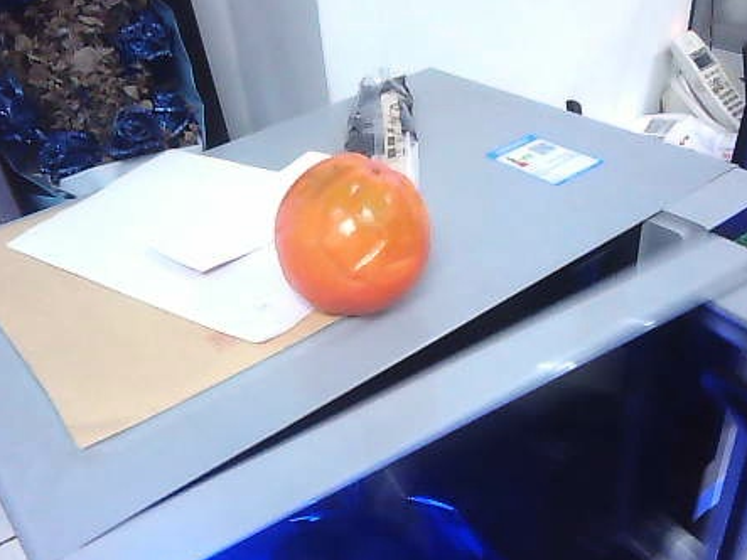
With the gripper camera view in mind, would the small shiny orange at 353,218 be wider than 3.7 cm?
Yes.
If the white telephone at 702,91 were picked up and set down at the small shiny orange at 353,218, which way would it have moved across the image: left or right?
Left.
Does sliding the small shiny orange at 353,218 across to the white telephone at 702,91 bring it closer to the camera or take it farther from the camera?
Farther.
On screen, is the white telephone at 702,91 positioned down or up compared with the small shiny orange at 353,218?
Up.
